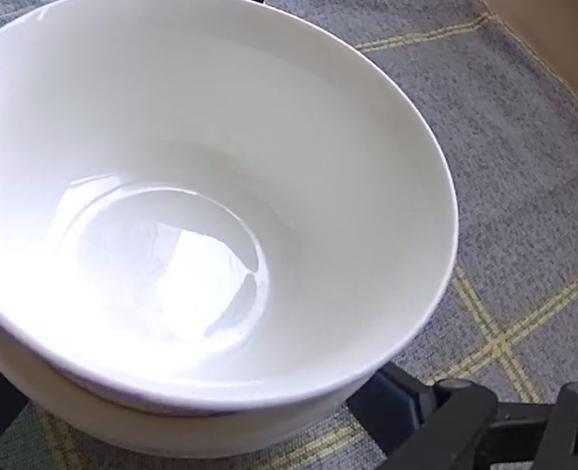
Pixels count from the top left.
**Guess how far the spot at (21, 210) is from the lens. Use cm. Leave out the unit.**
11.8

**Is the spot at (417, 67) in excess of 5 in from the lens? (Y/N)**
Y

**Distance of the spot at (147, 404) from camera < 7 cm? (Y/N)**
N

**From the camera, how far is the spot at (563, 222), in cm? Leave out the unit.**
25.4

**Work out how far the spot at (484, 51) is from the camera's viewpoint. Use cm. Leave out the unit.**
30.6

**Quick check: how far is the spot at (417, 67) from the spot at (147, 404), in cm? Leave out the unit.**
24.8

